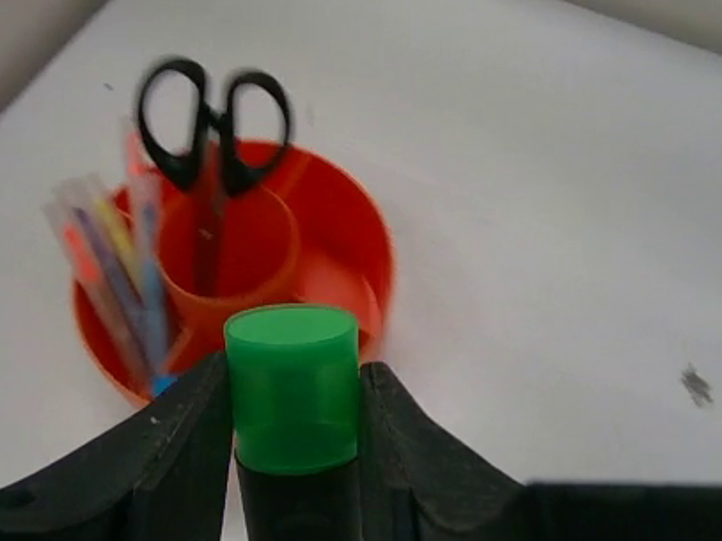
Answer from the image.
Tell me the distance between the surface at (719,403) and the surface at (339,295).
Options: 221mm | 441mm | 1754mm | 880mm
221mm
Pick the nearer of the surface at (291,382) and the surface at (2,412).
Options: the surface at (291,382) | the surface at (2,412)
the surface at (291,382)
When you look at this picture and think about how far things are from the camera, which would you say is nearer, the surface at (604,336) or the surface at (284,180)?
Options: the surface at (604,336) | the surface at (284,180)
the surface at (284,180)
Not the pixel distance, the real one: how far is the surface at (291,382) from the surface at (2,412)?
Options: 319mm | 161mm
319mm
